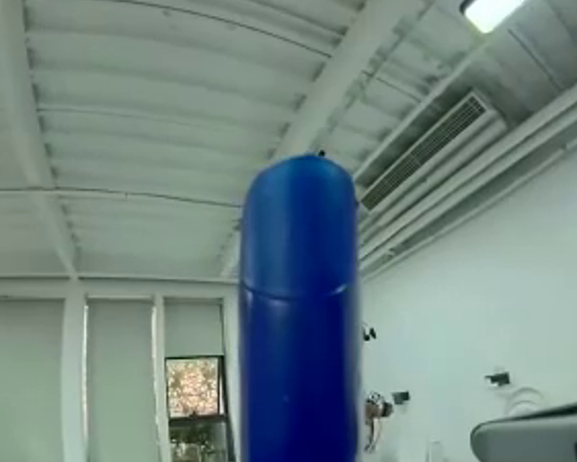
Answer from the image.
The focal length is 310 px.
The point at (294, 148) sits 2.1 metres from the camera.
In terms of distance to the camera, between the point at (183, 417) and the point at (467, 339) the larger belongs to the point at (183, 417).
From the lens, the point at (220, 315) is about 3.8 metres away.
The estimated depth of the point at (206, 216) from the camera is 2.9 metres.
